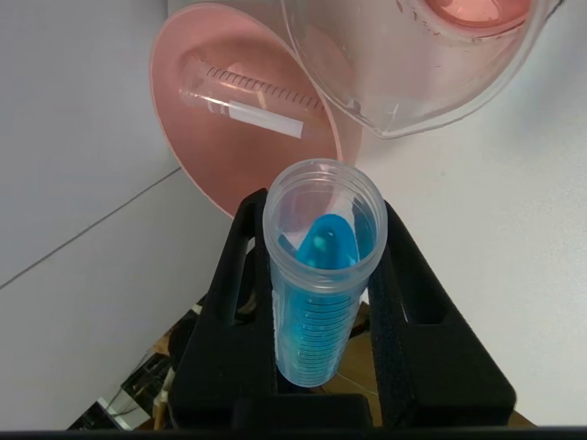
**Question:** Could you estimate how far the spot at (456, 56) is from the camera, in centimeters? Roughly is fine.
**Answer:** 21 cm

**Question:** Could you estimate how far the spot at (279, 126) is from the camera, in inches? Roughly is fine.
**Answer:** 10 in

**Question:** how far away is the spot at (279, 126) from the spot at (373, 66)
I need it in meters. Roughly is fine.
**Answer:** 0.07 m

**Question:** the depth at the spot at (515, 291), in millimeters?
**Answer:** 282 mm

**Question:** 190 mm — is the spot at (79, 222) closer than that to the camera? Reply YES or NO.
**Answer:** NO

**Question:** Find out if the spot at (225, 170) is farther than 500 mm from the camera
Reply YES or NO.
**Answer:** NO

